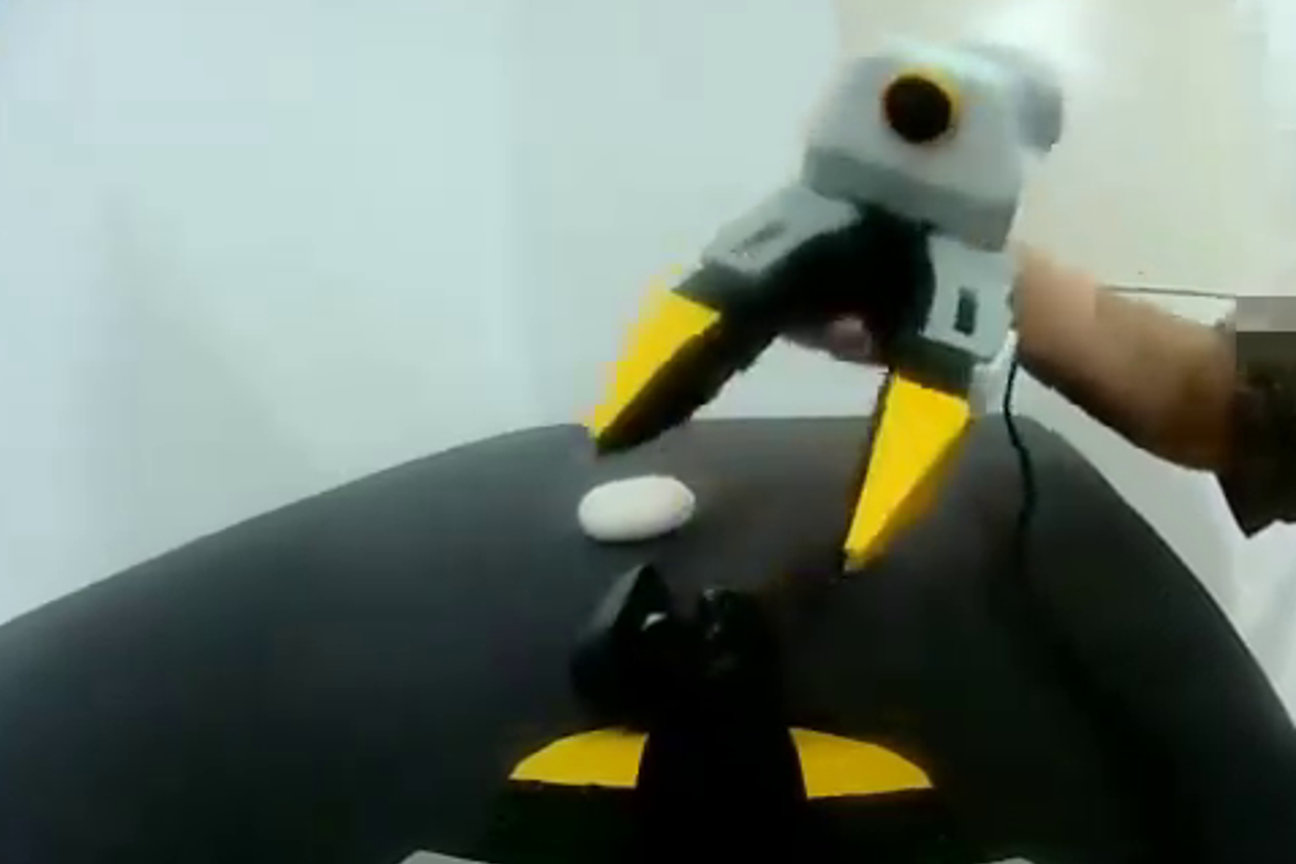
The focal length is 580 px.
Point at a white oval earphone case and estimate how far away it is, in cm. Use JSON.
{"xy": [637, 509], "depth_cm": 29.5}
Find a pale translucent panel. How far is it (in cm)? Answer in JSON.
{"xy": [1058, 42], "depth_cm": 43.9}
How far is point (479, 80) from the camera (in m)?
0.632
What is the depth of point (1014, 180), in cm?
15.0
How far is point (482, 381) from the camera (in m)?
0.716
